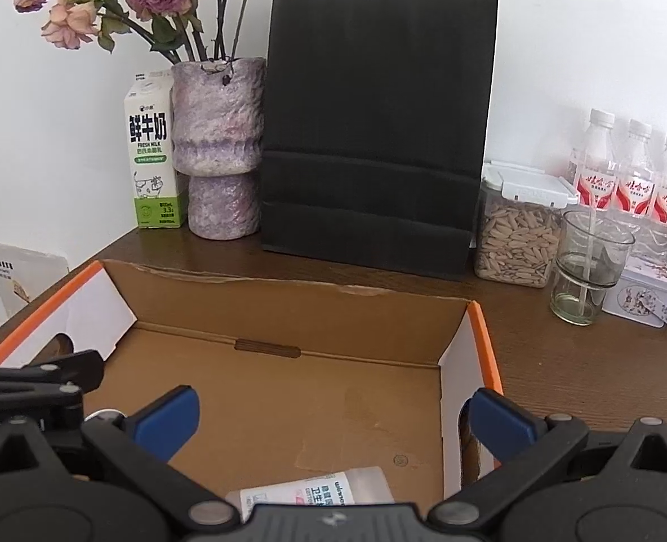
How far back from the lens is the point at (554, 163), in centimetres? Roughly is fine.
50 cm
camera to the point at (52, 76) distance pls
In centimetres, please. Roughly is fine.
63 cm
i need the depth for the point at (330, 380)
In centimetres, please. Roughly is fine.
33 cm
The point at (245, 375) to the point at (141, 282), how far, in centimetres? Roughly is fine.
13 cm
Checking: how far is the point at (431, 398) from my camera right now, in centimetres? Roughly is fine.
31 cm
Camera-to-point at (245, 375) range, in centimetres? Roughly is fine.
33 cm
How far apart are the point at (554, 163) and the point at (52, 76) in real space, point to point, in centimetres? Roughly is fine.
90 cm
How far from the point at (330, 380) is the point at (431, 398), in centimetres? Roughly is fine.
8 cm
